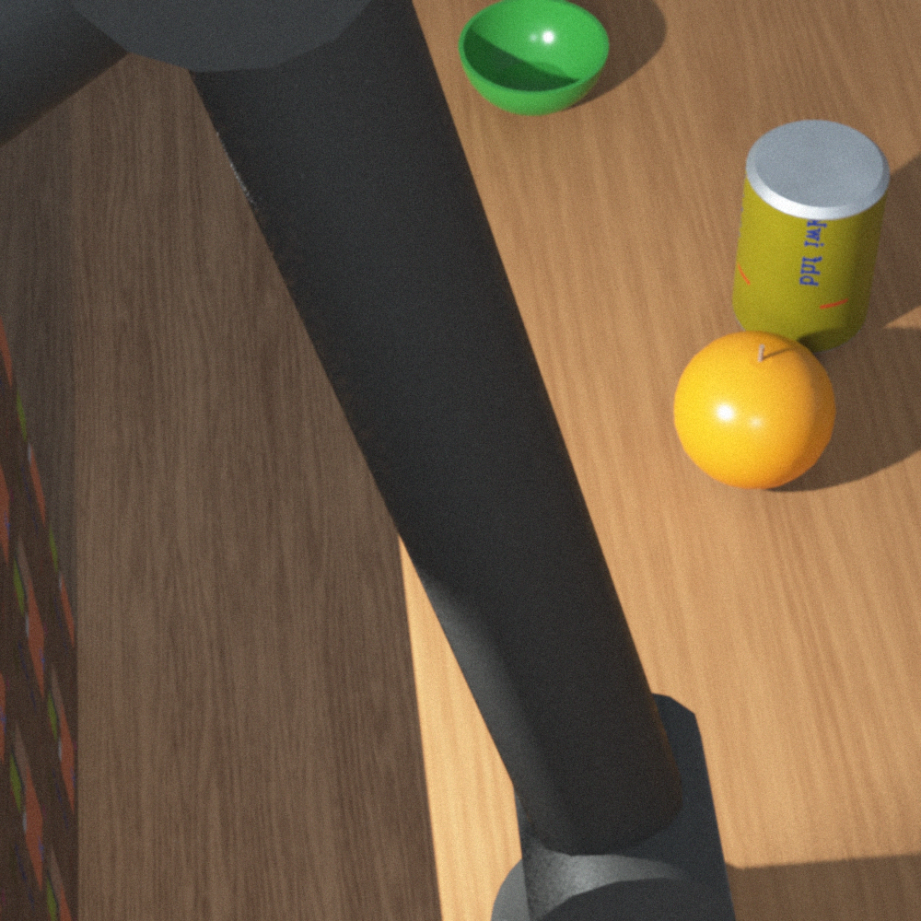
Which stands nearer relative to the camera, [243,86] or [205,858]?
[243,86]

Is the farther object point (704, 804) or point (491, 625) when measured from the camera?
point (704, 804)

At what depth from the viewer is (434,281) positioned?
680mm

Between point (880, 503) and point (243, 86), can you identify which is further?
point (880, 503)

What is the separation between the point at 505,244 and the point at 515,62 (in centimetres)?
15.1

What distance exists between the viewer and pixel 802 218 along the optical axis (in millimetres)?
1213

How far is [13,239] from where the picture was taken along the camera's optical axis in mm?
2631

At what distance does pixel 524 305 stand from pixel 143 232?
138.0 centimetres

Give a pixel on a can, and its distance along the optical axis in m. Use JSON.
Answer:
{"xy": [810, 233], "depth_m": 1.219}

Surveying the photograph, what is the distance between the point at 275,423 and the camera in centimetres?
245.4

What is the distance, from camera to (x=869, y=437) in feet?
4.12

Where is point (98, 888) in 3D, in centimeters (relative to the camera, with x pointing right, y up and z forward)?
(-32.0, -37.8, 210.8)

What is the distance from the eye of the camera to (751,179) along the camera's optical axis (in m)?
1.23

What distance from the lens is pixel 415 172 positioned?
65.2 cm

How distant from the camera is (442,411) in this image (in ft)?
2.35

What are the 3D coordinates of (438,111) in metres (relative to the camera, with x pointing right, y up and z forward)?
(-0.006, 0.096, 0.654)

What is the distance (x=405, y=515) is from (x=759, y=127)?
705 mm

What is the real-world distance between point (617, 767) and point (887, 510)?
15.17 inches
